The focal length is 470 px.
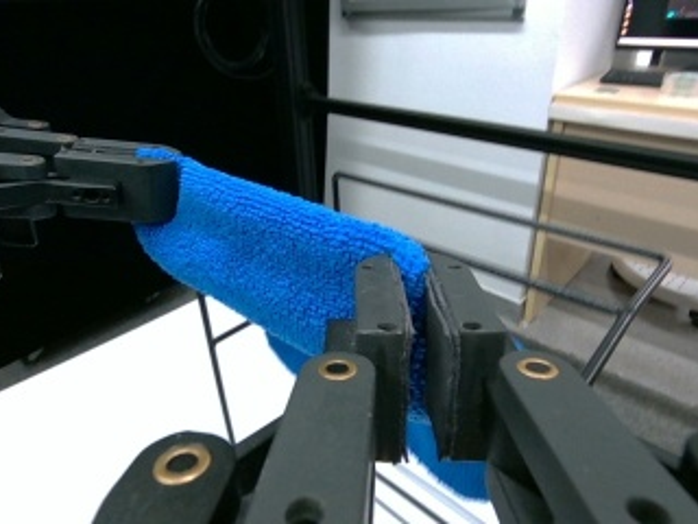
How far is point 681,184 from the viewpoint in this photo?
3.617ft

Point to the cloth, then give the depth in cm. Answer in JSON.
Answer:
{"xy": [278, 256], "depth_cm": 15.4}

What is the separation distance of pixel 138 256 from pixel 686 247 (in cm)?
156.3

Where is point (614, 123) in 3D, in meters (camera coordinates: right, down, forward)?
(0.634, -0.331, 1.104)

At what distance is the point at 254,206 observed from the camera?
0.164 m

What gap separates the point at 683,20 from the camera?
1268 millimetres

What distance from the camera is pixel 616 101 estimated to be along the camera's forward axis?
1111mm

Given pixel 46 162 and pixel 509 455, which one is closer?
pixel 509 455

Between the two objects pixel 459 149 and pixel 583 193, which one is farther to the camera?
pixel 459 149

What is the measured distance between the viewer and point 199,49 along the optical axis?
1.361 metres

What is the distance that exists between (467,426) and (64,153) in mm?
173

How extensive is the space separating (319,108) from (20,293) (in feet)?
3.250

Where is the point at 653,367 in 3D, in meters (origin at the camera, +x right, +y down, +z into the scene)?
(0.878, 0.305, 1.326)

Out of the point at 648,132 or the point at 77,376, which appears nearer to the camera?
the point at 77,376

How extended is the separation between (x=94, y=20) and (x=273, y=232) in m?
1.295

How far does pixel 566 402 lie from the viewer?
0.196 feet

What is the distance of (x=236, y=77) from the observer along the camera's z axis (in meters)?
1.467

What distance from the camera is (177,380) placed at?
52.1 cm
